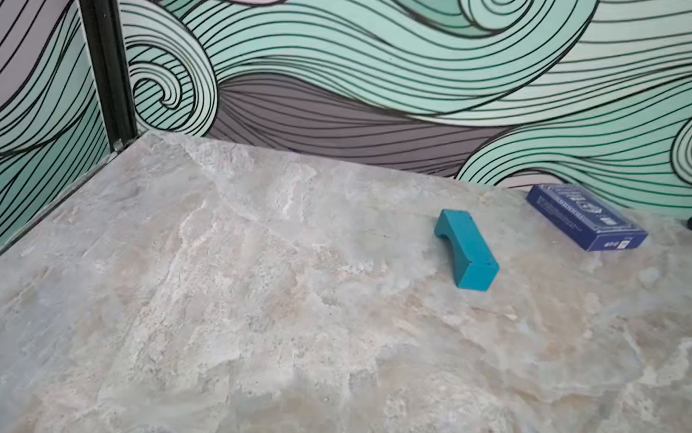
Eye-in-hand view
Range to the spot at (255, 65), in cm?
Approximately 44.5 cm.

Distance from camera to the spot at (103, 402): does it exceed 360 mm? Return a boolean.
False

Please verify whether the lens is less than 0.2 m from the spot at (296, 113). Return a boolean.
False

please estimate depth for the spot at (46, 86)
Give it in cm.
Approximately 34.4 cm.

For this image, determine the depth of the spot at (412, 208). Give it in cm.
Approximately 39.6 cm.

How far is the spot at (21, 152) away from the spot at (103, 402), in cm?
Approximately 28.3 cm.

